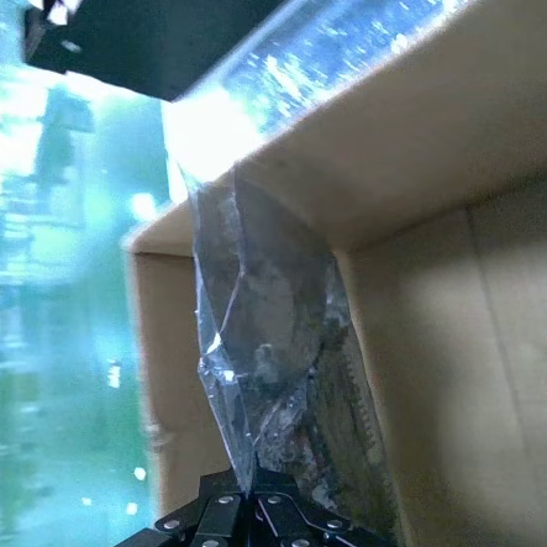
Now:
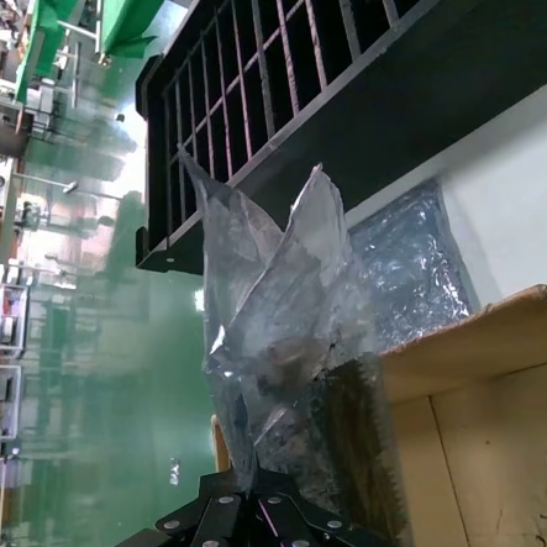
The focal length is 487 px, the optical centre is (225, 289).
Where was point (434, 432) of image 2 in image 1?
[468, 261]
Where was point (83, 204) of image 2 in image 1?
[6, 95]
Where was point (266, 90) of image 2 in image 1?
out of view
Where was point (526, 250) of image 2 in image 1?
out of view
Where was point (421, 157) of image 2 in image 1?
out of view
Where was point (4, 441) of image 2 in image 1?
out of view
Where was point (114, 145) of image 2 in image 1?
hidden
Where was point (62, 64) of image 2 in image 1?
out of view
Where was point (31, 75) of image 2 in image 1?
out of view
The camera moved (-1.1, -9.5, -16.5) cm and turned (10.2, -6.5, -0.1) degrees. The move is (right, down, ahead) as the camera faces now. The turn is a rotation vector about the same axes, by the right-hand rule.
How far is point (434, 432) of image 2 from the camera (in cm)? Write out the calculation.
In image 1: (468, 261)
Lens distortion: small
Without the rotation = (468, 261) rotated by (-10.2, 6.5, 0.1) degrees = (543, 350)
Disparity in x = 543 - 434 = 109 px
Pixels from centre = 543 - 225 = 318 px
Depth = (focal length × move right - pixels from centre × move ahead) / disparity = (487 × (-1.1) - 318 × (-16.5)) / 109 = (-535.7 - (-5247)) / 109 = 4711.3 / 109 = 43.2 cm
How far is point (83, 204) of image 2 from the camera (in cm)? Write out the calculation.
In image 1: (6, 95)
Lens distortion: small
Without the rotation = (6, 95) rotated by (-10.2, 6.5, 0.1) degrees = (79, 195)
Disparity in y = 195 - 204 = -9 px, too small to triangulate
Depth by eye ≈ 494.0 cm
